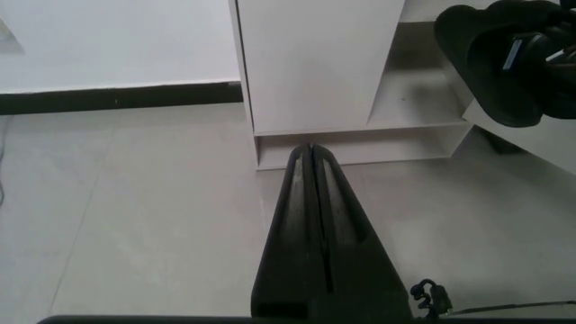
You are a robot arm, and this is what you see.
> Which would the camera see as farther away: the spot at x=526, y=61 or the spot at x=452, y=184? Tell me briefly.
The spot at x=452, y=184 is further.
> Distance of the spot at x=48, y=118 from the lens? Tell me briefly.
The depth is 69.7 cm.
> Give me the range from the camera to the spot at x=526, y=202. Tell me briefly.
59.9 cm, roughly.
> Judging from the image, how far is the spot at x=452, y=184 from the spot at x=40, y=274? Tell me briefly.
They're about 79.7 cm apart.
